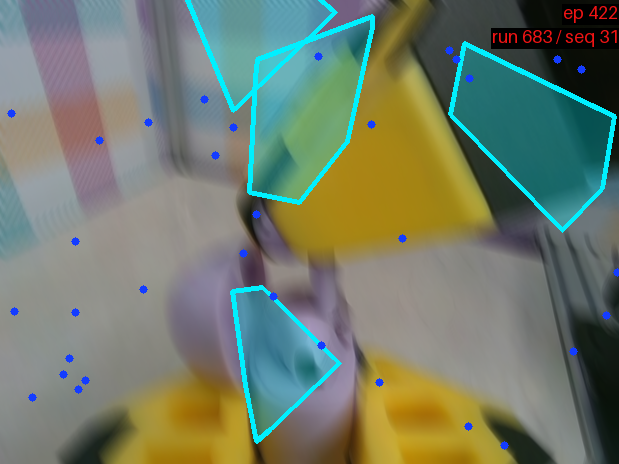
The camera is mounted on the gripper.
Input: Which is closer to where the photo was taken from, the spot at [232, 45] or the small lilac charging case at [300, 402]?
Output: The small lilac charging case at [300, 402]
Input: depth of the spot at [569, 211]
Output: 61.4 cm
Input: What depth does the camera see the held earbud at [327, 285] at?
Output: 8.6 cm
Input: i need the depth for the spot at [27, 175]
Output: 56.1 cm
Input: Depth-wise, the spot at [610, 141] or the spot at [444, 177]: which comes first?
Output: The spot at [444, 177]
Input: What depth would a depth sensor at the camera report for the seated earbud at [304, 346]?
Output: 7.0 cm
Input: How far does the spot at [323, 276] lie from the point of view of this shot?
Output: 8.6 cm
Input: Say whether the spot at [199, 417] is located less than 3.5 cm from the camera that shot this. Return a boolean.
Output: False
